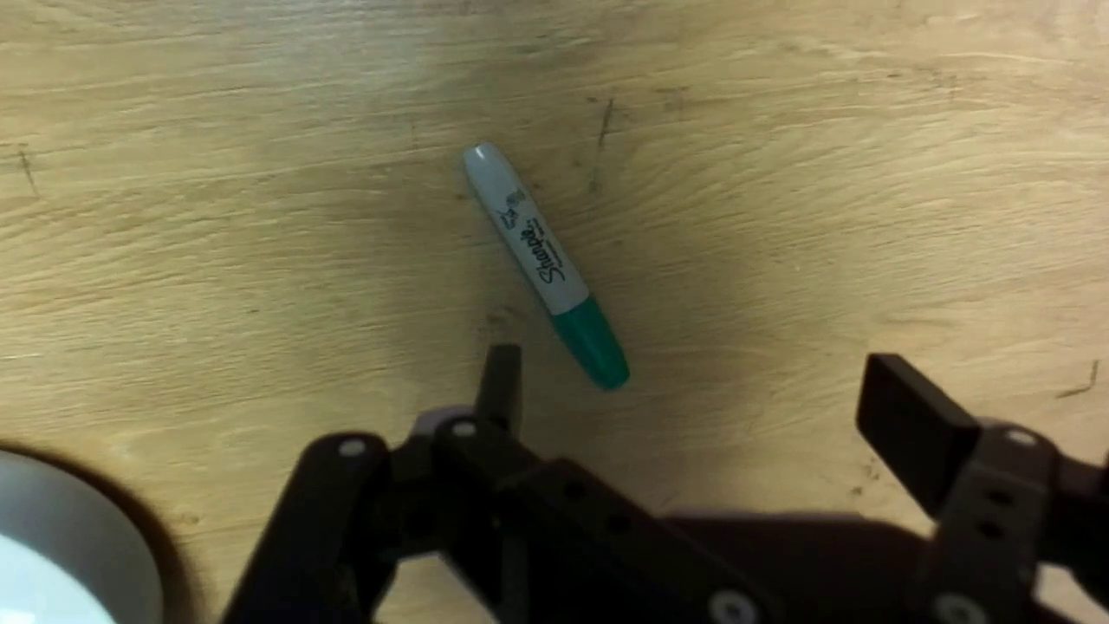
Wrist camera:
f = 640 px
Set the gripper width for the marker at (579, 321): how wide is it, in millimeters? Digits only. 22
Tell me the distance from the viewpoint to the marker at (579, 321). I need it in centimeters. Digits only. 31.4
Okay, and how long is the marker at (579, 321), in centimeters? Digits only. 13.9
